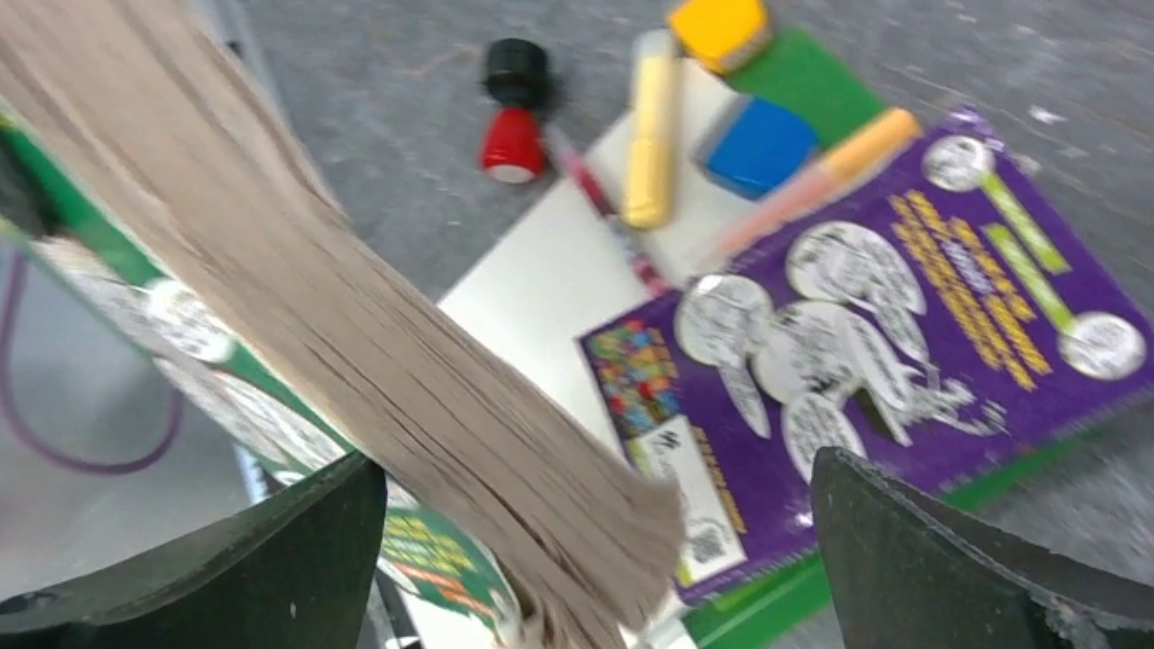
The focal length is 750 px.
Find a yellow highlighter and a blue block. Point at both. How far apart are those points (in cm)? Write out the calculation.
Yellow highlighter: pixel (656, 54), depth ≈ 41.1 cm
Blue block: pixel (758, 144), depth ≈ 35.8 cm
Gap in the image plane ≈ 8.0 cm
Depth gap = 41.1 - 35.8 = 5.3 cm
Straight-line distance = sqrt(gap in the image plane^2 + depth gap^2) = sqrt(8.0^2 + 5.3^2) = 9.6 cm
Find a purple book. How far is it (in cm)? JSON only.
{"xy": [917, 334], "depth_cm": 28.8}
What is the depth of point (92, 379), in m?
0.581
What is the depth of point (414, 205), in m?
0.484
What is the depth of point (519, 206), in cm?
44.8
